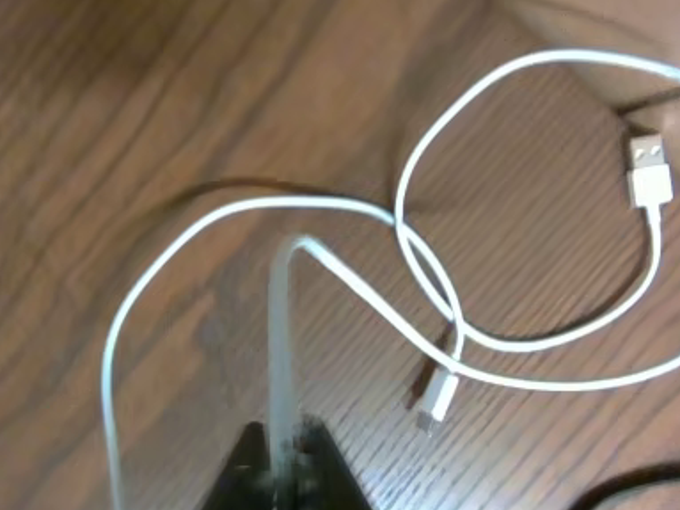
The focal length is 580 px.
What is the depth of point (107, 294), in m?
0.217
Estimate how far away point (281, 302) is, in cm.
22.0
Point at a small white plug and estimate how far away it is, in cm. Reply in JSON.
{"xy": [650, 175], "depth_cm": 22.2}
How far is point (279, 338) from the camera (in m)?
0.221
